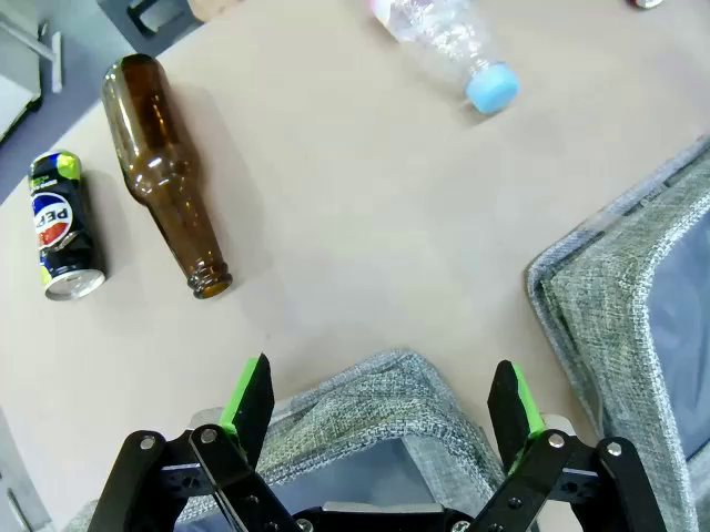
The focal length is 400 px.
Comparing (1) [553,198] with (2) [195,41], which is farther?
(2) [195,41]

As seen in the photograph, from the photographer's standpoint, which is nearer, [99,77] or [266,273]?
[266,273]

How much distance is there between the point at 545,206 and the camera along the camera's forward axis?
23.2 cm

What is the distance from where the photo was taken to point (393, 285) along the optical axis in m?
0.242

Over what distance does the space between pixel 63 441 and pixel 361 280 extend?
30.5 centimetres

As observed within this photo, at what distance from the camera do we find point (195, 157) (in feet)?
0.877

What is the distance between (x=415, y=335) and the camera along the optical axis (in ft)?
0.778

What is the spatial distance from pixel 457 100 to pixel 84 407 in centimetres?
37.2

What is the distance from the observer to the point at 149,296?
26.7 cm

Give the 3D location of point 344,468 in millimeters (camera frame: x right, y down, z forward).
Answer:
(-7, 123, 231)

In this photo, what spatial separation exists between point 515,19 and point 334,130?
166mm

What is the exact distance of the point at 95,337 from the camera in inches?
10.72

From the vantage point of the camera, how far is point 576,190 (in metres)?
0.229

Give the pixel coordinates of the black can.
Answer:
(66,227)

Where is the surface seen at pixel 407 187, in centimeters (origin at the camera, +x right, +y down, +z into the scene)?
(3.3, -5.2, 24.6)

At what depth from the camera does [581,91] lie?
0.233m

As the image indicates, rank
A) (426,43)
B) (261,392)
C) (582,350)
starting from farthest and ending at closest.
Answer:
(426,43), (582,350), (261,392)

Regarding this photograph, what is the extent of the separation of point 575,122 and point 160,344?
0.329 meters
